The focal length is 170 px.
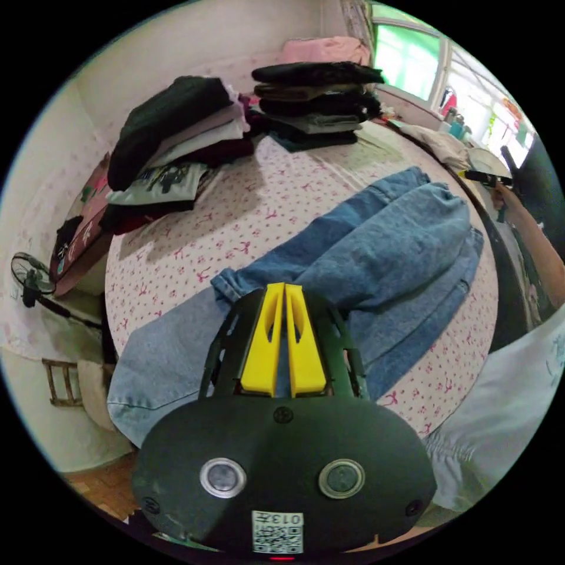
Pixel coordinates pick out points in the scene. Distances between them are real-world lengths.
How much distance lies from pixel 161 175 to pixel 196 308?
32.5 cm

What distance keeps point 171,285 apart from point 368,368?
376 millimetres

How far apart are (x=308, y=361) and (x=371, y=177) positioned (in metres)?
0.501

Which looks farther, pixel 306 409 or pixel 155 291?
pixel 155 291

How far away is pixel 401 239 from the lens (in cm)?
22.4

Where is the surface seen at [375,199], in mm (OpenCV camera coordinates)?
(186, -179, 284)

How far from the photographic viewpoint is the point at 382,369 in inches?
7.97

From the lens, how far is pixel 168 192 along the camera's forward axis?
277 millimetres

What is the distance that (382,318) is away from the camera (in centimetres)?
21.9

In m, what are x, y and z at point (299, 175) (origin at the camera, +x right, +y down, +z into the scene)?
(0.040, -0.285, 0.369)

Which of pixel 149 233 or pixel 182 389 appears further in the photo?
pixel 149 233

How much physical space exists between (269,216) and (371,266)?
22.4 centimetres

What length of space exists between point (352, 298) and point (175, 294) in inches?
12.33

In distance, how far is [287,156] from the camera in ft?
1.324

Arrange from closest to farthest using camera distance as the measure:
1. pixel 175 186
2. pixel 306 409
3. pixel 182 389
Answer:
pixel 306 409, pixel 182 389, pixel 175 186

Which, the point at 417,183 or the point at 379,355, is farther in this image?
the point at 417,183

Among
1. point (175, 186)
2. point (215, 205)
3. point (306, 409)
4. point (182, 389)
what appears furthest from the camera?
point (215, 205)

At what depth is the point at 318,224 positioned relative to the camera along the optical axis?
27.8 cm

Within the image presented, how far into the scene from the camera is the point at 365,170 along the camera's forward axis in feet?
1.227

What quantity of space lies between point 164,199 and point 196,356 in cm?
33.5

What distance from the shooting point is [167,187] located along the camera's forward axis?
0.275 meters

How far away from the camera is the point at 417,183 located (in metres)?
0.293

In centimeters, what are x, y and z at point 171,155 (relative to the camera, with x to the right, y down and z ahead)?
(-26.1, -30.3, 25.5)
